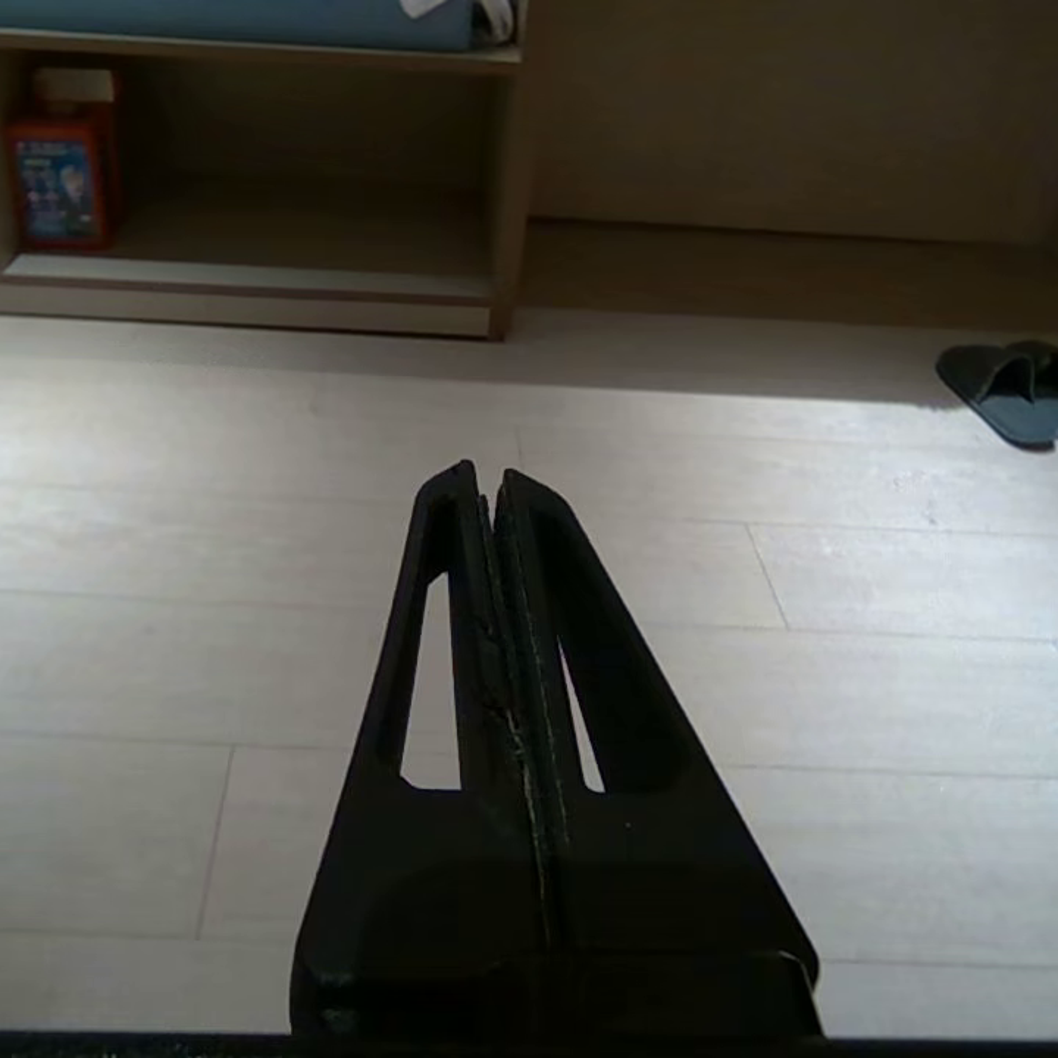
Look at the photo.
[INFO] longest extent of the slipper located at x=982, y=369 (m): 0.2
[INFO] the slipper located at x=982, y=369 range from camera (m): 1.5
